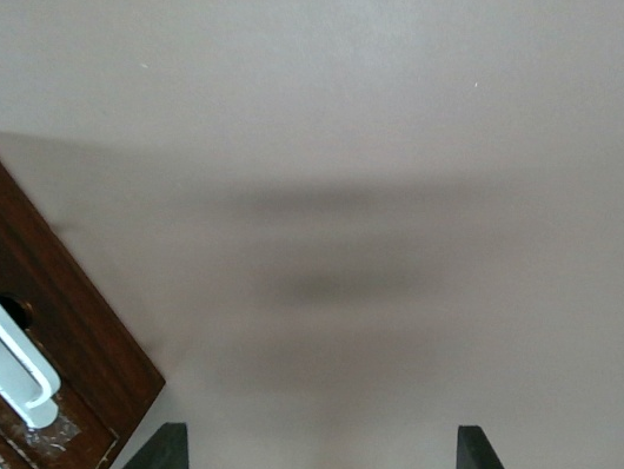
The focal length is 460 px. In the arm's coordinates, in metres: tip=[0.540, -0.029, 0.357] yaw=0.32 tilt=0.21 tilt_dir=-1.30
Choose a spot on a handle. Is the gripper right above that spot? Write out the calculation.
Handle: at (5, 356)
Where the gripper would land: (342, 187)
Error right in the picture ≈ -0.289 m
Error up in the picture ≈ -0.106 m
Picture right, in the arm's axes = (cos(yaw), sin(yaw)) = (cos(0.32), sin(0.32)) = (0.949, 0.315)
Picture up, in the arm's axes = (-sin(yaw), cos(yaw)) = (-0.315, 0.949)
Move = error right · picture right + error up · picture up = -0.289 · (0.949, 0.315) + (-0.106) · (-0.315, 0.949) = (-0.241, -0.192) m
New position = tip + move = (0.540, -0.029) + (-0.241, -0.192) = (0.299, -0.221) m
Length of the move = √((-0.241)² + (-0.192)²) = 0.308 m
Lined up (within 0.02 m)? 0.308 ≥ 0.02, so no
